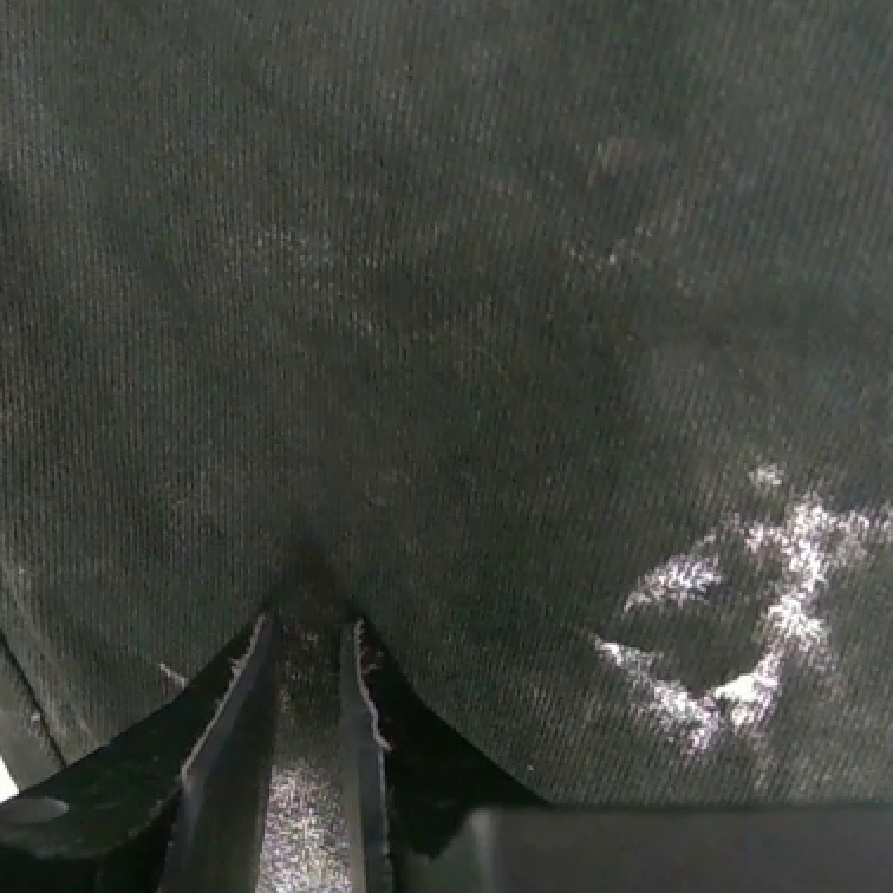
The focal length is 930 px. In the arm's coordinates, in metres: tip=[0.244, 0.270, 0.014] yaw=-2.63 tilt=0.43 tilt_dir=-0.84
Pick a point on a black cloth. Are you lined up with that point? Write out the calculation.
Black cloth: pixel (419, 270)
Going straight down, the gripper lands at: (308, 646)
Gap right in the image ≈ 0.015 m
Gap up in the image ≈ 0.063 m
Image right, in the arm's axes = (cos(yaw), sin(yaw)) = (cos(-2.63), sin(-2.63)) = (-0.872, -0.490)
Image up, in the arm's axes = (-sin(yaw), cos(yaw)) = (0.490, -0.872)
Move = gap right × image right + gap up × image up = 0.015 × (-0.872, -0.490) + 0.063 × (0.490, -0.872) = (0.018, -0.062) m
New position = tip + move = (0.244, 0.270) + (0.018, -0.062) = (0.262, 0.208) m
Distance to move = √(0.018² + (-0.062)²) = 0.065 m
Lined up (within 0.02 m)? 0.065 ≥ 0.02, so no
